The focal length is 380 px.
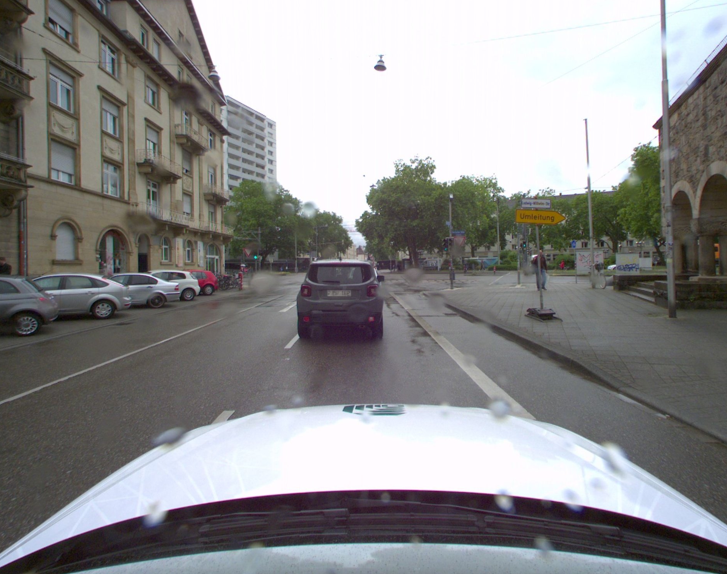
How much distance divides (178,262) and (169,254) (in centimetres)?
122

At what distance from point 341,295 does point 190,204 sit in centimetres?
2927

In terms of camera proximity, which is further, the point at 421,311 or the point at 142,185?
the point at 142,185

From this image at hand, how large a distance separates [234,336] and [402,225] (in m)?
57.2

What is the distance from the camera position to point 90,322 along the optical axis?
1195 centimetres

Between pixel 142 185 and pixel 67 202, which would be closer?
pixel 67 202

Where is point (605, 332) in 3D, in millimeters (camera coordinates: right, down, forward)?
(4636, 839, 7194)

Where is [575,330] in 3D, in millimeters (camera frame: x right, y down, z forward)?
(4189, 839, 7448)

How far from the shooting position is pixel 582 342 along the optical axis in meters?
6.48

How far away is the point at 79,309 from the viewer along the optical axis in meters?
12.1

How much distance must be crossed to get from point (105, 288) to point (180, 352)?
24.4 feet

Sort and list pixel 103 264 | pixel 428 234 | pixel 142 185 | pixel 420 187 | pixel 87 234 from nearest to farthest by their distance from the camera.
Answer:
pixel 87 234
pixel 103 264
pixel 142 185
pixel 420 187
pixel 428 234

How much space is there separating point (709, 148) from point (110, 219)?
26998 mm

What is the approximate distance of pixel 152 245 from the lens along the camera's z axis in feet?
84.5

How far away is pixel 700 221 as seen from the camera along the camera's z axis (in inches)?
454

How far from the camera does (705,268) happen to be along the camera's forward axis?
11.7m

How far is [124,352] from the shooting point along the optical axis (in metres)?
7.46

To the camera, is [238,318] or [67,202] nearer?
[238,318]

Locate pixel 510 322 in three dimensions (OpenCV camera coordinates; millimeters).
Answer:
(3562, 817, 9092)

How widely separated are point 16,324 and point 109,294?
313 centimetres

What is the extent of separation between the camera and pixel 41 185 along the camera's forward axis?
55.4ft

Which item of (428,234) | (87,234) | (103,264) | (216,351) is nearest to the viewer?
(216,351)

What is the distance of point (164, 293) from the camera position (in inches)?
619
